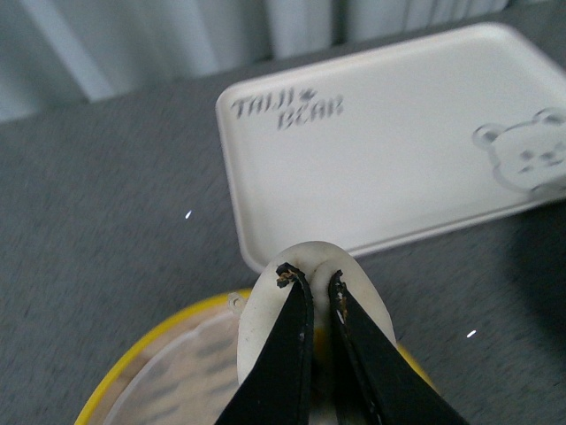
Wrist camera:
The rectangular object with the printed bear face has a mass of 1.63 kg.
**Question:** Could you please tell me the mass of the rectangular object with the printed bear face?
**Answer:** The rectangular object with the printed bear face has a mass of 1.63 kg.

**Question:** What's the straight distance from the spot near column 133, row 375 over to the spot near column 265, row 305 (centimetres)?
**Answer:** 17.9 cm

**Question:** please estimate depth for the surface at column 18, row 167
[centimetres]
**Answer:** 43.2 cm

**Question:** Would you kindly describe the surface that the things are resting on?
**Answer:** A dark grey speckled surface

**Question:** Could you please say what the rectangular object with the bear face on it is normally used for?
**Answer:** It looks like a tray, which is normally used for holding or carrying items.

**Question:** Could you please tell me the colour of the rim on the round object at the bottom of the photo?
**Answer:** Yellow

